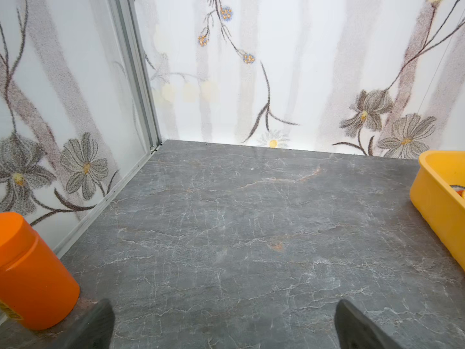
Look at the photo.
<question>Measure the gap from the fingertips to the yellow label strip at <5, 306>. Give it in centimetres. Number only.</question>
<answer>21.6</answer>
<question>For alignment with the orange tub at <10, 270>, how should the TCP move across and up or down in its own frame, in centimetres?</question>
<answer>left: 17.5 / down: 4.5</answer>
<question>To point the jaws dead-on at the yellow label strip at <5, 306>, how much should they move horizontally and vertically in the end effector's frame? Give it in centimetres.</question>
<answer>left: 19.2 / down: 8.0</answer>
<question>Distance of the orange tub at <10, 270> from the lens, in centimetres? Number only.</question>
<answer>17.3</answer>
